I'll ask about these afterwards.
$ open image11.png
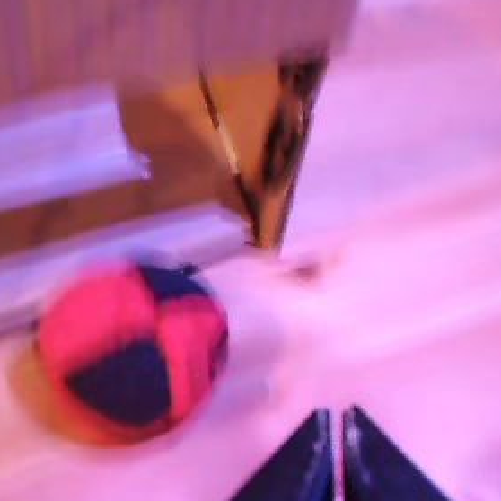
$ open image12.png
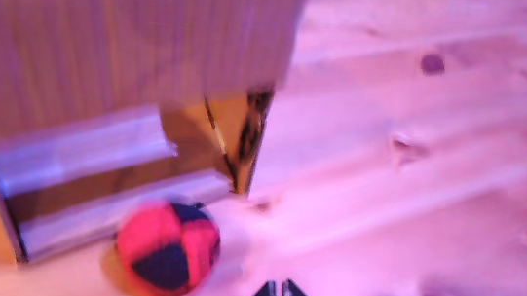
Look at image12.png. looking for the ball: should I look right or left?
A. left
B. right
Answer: A
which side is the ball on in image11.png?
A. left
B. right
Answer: A
